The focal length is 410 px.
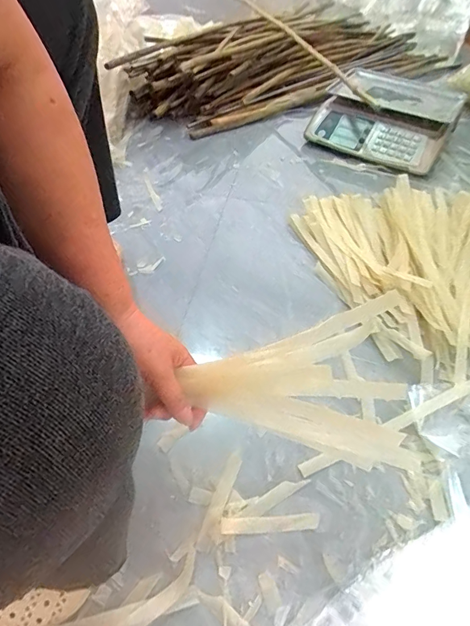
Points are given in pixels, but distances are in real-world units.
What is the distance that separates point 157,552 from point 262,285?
453 mm

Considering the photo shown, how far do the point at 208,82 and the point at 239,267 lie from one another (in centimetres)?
70.0

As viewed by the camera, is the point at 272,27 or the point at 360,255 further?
the point at 272,27

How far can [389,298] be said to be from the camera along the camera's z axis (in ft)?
2.23

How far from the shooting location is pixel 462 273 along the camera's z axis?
2.461ft

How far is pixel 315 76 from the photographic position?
1.18 m

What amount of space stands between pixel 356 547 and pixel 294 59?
4.416 feet

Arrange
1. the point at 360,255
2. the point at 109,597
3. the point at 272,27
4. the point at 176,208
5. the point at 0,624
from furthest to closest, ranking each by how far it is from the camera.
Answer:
the point at 272,27
the point at 176,208
the point at 360,255
the point at 109,597
the point at 0,624

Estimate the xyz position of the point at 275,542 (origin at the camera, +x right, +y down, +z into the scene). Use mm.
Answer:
(47, 261, 459)

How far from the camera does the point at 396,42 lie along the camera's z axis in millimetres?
1771

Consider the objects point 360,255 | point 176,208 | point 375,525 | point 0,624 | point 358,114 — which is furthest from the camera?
point 358,114

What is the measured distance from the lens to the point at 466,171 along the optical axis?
3.439ft

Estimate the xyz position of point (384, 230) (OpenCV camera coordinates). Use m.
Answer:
(0.303, -0.167, 0.817)

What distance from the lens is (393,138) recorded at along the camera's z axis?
1.04 metres

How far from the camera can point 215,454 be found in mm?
523

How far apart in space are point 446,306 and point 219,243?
0.43 meters

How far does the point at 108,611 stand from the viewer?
0.41 meters

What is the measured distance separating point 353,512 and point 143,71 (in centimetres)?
117.3

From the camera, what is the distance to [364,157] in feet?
3.41

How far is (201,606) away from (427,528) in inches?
10.66

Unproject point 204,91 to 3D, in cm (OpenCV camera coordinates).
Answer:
(-8.8, -63.9, 117.0)

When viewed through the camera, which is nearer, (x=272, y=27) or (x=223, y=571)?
(x=223, y=571)

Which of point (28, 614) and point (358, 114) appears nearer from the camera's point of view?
point (28, 614)
